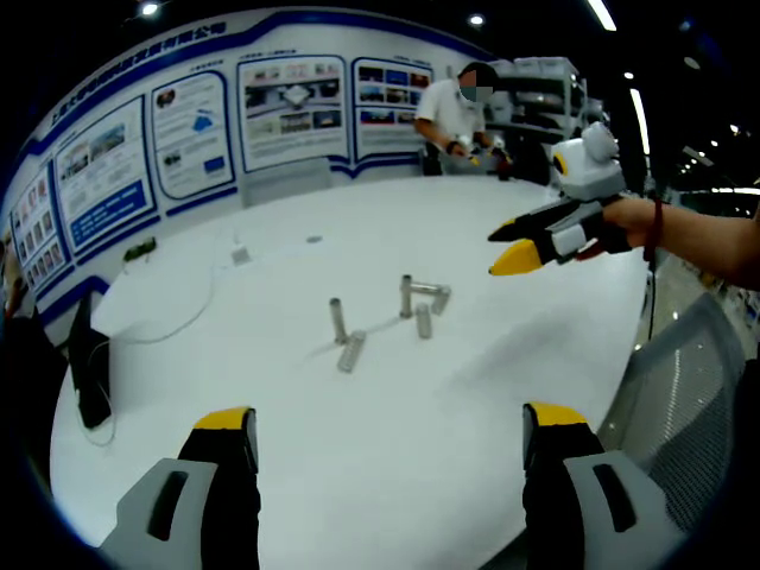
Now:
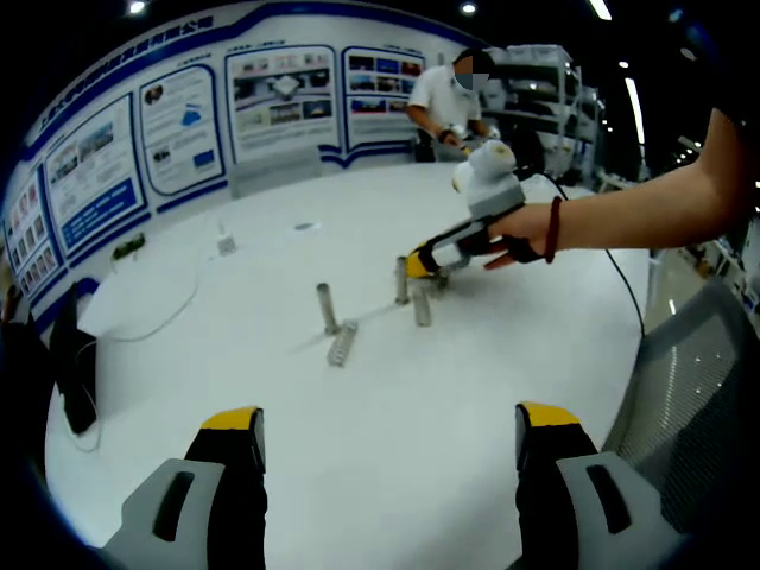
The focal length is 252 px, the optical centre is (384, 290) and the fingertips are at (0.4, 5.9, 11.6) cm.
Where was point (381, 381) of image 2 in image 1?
[386, 387]
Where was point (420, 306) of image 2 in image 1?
[423, 320]
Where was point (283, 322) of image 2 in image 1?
[295, 331]
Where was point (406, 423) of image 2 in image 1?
[408, 424]
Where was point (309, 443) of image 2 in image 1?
[317, 442]
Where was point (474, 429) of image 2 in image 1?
[474, 432]
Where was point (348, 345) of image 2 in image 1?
[356, 354]
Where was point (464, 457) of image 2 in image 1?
[466, 457]
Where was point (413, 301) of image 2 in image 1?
[416, 315]
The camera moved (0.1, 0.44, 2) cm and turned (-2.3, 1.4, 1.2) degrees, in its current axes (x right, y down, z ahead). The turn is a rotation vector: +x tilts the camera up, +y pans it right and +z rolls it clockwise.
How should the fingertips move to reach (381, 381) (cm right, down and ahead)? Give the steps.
Match in image 1: (386, 387)
Lens distortion: small
With the camera's turn undone = (386, 387) rotated by (2.3, -1.4, -1.2) degrees = (382, 376)
Parallax in y = 376 - 381 = -5 px, too small to triangulate
Depth by eye: about 21.2 cm
Right of the camera: about -0.3 cm
Down from the camera: about 8.0 cm
From the fingertips = (right, down, depth) - fingertips = (-0.3, 8.0, 21.2) - (0.4, 5.9, 11.6) = (-0.7, 2.1, 9.6) cm
Between the fingers? no
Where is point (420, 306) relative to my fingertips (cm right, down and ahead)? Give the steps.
Match in image 1: (423, 320)
Lens distortion: small
With the camera's turn undone = (423, 320) rotated by (2.3, -1.4, -1.2) degrees = (417, 309)
Parallax in x = 417 - 420 = -3 px, too small to triangulate
Depth by eye: about 27.5 cm
Right of the camera = (x - centre x) * depth / focal length = (420 - 384) * 27.5 / 252 = 3.9 cm
Down from the camera = (y - centre y) * depth / focal length = (306 - 290) * 27.5 / 252 = 1.7 cm
From the fingertips = (right, down, depth) - fingertips = (3.9, 1.7, 27.5) - (0.4, 5.9, 11.6) = (3.5, -4.2, 15.9) cm
Between the fingers? no
